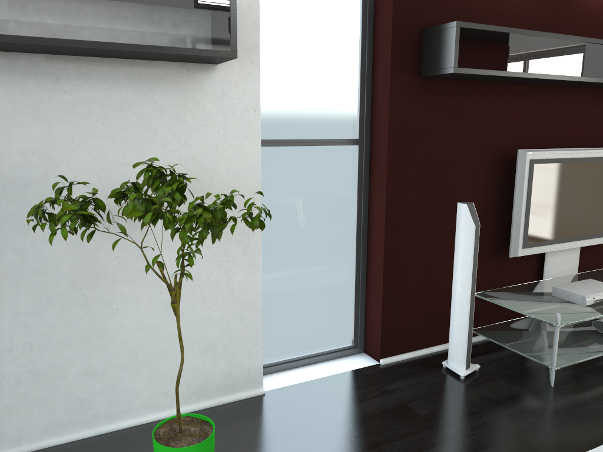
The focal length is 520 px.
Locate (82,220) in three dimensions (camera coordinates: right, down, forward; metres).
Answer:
(-0.86, -0.02, 2.06)

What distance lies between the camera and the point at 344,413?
10.0 ft

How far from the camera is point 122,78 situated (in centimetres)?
262

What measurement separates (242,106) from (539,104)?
7.98 ft

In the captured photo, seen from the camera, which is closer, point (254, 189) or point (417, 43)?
point (254, 189)

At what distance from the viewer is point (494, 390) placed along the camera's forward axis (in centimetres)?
334

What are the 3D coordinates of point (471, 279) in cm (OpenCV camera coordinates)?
(111, 35, 343)

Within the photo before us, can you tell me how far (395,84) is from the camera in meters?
3.37

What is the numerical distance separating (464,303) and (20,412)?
2681 millimetres

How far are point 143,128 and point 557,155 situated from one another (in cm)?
300

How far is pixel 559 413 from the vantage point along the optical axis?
10.1 feet

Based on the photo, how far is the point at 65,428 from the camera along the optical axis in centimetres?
278

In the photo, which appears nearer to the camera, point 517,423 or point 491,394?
point 517,423

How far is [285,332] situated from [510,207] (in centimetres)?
200

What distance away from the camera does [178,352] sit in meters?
3.00

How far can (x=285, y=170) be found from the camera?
11.0 feet

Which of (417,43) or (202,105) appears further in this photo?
(417,43)

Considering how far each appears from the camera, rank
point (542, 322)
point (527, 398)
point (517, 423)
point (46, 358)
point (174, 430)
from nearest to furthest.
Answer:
point (174, 430) → point (46, 358) → point (517, 423) → point (527, 398) → point (542, 322)

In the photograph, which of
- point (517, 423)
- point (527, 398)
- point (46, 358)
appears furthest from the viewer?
point (527, 398)

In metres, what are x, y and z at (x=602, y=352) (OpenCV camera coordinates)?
(2.07, 0.87, 3.59)

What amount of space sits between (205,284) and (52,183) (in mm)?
975

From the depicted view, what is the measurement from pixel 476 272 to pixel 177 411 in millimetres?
2099

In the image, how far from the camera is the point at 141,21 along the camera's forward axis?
233 cm
